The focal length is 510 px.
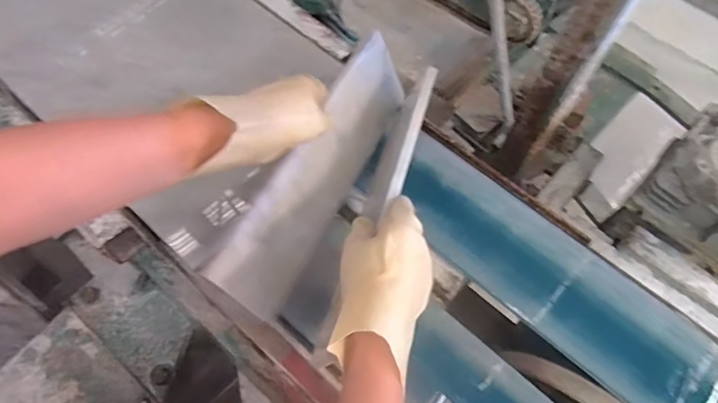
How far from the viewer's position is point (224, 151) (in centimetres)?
36.7

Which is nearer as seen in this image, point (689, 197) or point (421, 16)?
point (689, 197)

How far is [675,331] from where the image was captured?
50.1 centimetres

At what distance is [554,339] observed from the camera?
51.9 cm

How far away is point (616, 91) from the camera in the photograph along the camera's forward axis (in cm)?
104.2

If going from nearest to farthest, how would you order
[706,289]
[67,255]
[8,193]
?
[8,193] → [706,289] → [67,255]

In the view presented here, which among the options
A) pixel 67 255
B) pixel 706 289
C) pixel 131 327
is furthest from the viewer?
pixel 67 255

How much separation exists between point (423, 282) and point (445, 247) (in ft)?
0.494

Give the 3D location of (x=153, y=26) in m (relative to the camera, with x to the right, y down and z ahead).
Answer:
(-0.283, -0.241, 0.696)

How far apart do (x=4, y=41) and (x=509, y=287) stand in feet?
2.352

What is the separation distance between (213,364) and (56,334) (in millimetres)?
304

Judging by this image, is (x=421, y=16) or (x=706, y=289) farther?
(x=421, y=16)

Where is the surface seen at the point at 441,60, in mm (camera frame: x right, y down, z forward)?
(296, -503, 1804)

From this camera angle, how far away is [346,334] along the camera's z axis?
12.89 inches

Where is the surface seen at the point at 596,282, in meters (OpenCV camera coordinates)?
(0.247, 0.084, 0.527)

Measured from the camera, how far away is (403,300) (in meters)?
0.363

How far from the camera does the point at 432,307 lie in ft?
1.705

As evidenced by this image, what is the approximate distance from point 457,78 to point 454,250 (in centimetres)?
86.9

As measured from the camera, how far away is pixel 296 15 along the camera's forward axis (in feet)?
2.381

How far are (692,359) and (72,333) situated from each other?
34.70 inches

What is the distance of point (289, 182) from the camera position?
45.8 cm

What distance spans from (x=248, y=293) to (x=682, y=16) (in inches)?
74.86

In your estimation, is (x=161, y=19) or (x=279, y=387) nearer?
(x=279, y=387)
